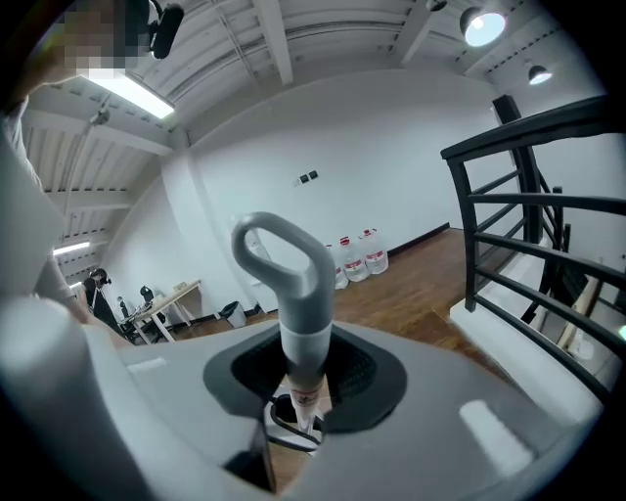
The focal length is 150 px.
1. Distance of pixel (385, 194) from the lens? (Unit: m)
In camera coordinates, pixel (385, 194) has a depth of 1.72 m.
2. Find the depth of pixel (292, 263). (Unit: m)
Seen from the camera, pixel (292, 263) lies at a depth of 1.97 m.
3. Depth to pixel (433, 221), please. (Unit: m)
Measured from the camera, pixel (433, 221) is 1.78 m away.
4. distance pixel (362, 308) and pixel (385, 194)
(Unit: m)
Pixel (385, 194) lies at a distance from pixel (362, 308) of about 1.42 m.
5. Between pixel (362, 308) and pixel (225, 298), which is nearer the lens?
The nearer to the camera, of pixel (225, 298) and pixel (362, 308), is pixel (362, 308).
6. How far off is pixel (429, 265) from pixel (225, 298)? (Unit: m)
Pixel (429, 265) lies at a distance from pixel (225, 298) of about 2.61 m.
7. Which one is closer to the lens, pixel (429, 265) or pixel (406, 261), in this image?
Between pixel (429, 265) and pixel (406, 261), the one more in the foreground is pixel (429, 265).
